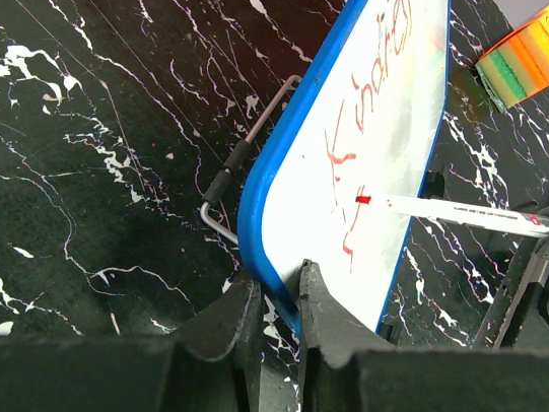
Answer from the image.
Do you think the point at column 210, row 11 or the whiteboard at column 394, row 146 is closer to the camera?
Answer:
whiteboard at column 394, row 146
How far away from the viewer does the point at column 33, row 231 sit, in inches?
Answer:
8.5
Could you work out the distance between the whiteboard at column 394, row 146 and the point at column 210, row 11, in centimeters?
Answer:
18.6
